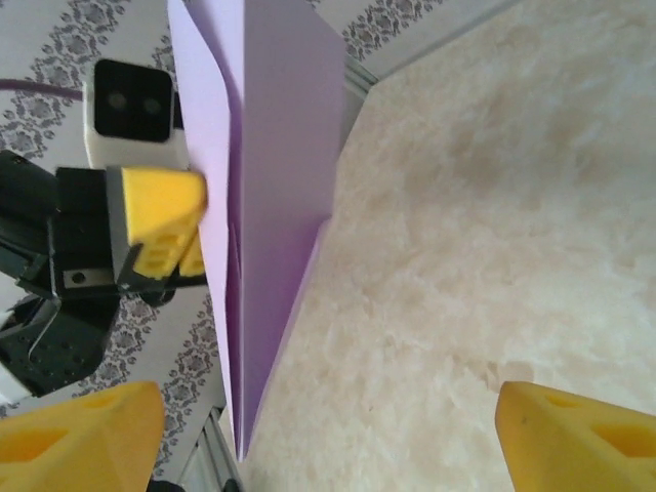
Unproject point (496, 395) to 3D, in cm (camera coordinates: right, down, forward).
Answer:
(12.3, 10.6, 29.3)

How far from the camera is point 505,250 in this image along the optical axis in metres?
0.344

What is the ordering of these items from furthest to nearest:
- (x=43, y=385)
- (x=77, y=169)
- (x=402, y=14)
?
(x=402, y=14)
(x=43, y=385)
(x=77, y=169)

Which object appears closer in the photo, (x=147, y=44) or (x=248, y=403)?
(x=248, y=403)

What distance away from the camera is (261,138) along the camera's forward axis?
153 millimetres

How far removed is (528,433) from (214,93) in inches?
5.88

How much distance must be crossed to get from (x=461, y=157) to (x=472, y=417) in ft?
0.915

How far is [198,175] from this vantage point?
170 mm

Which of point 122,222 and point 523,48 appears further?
point 523,48

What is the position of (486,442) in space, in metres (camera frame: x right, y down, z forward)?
(0.113, 0.137, 0.285)

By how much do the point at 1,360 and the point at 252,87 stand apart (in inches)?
10.89

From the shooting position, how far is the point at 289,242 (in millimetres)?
171

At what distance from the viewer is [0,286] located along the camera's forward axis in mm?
573

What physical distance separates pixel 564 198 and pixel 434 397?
0.194 m

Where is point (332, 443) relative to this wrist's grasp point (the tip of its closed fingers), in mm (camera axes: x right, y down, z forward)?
(4, 170, 335)

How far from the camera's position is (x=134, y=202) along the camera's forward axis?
16.9cm

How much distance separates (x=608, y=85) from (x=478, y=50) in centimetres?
23.5

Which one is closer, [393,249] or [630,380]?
[630,380]

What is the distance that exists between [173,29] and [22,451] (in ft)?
0.597

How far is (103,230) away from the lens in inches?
8.28

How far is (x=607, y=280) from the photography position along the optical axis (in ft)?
0.861

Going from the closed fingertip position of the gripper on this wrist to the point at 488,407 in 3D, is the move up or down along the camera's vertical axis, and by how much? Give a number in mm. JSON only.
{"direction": "down", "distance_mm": 80}

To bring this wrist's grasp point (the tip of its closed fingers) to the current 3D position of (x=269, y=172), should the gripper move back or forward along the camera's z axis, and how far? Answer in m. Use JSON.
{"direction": "forward", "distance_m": 0.065}

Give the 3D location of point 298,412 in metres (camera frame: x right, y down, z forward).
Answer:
(-0.037, 0.205, 0.509)

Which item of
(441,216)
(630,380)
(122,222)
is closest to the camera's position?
(122,222)

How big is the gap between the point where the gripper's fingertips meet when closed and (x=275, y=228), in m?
0.086

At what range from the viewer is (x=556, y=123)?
357 millimetres
